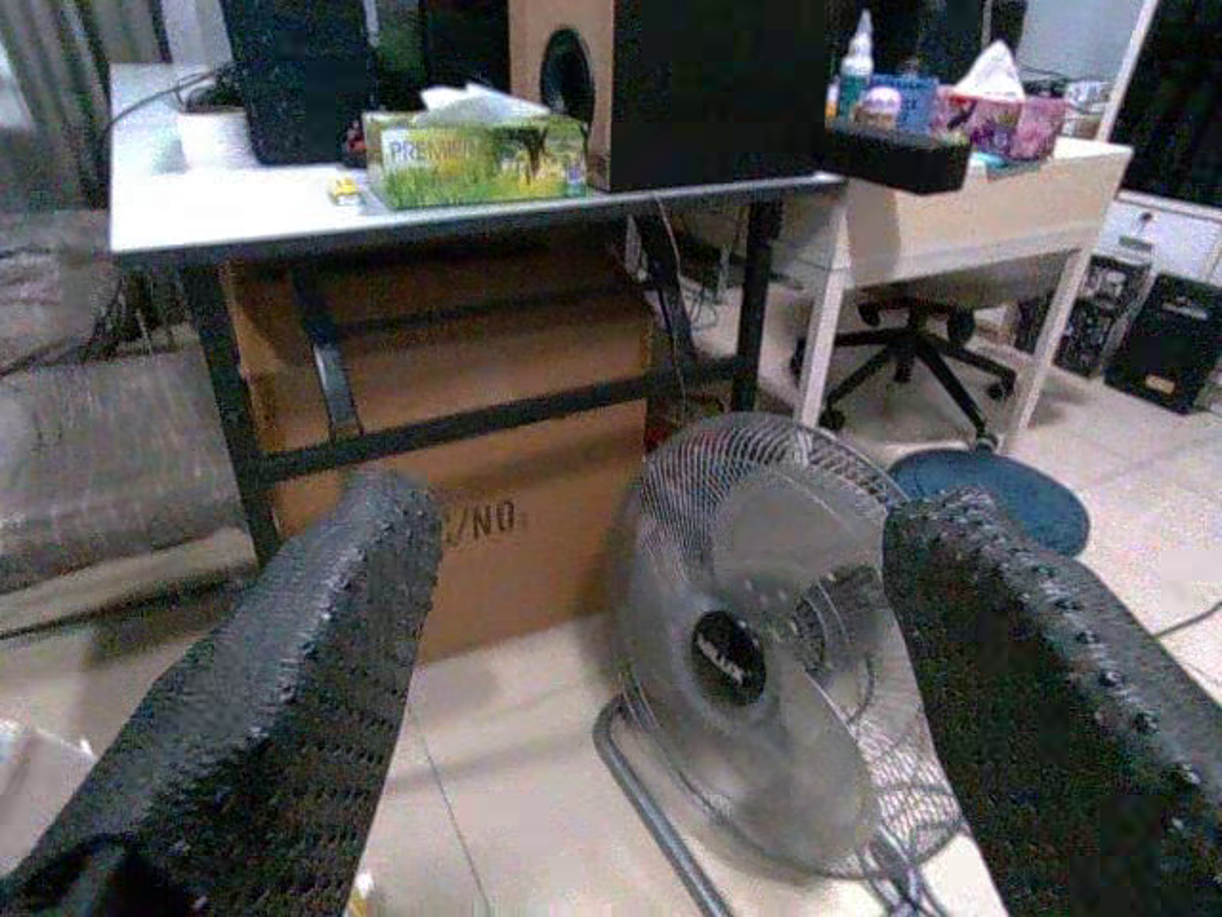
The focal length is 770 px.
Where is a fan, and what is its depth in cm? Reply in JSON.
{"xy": [770, 686], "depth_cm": 74.0}
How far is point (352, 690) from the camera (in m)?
0.07
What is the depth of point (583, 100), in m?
0.81
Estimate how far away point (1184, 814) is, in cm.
5.6
